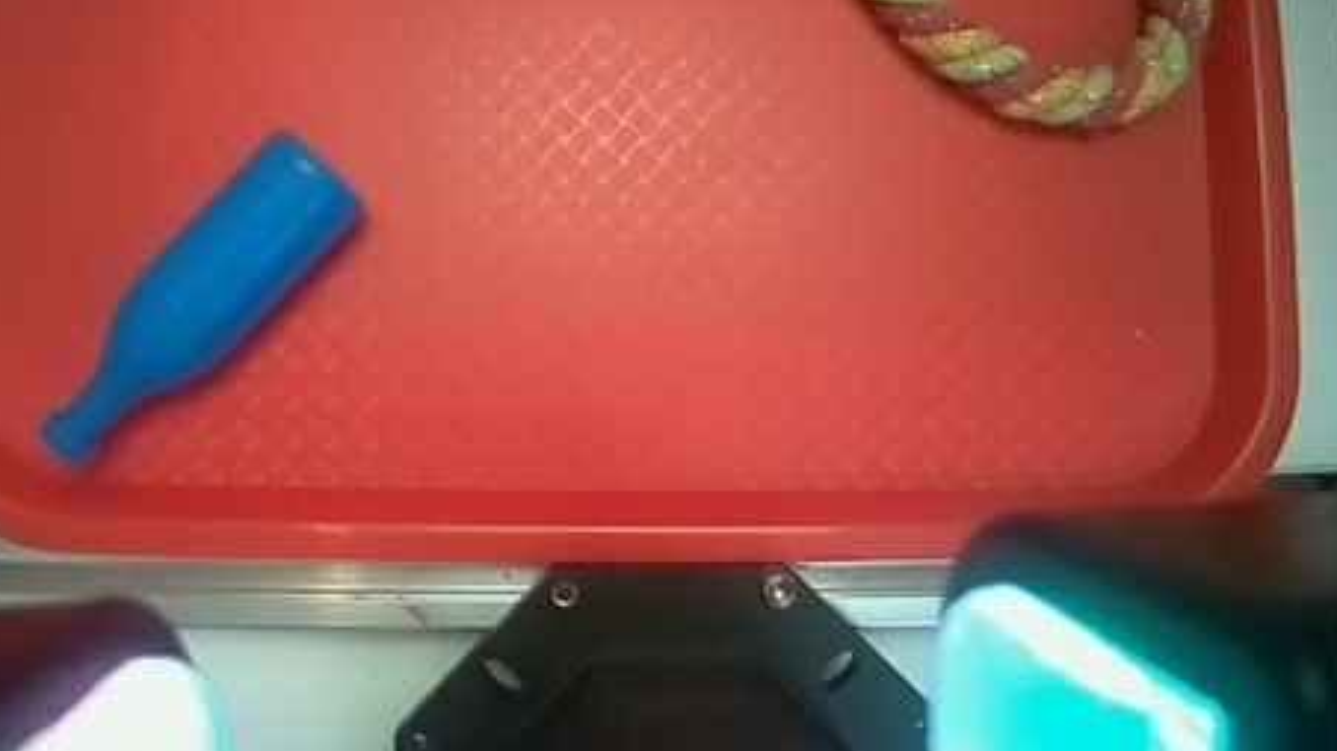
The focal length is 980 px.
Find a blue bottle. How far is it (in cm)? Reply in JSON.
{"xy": [208, 294], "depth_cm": 27.0}
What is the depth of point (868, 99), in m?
0.302
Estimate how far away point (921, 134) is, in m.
0.302
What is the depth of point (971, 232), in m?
0.300
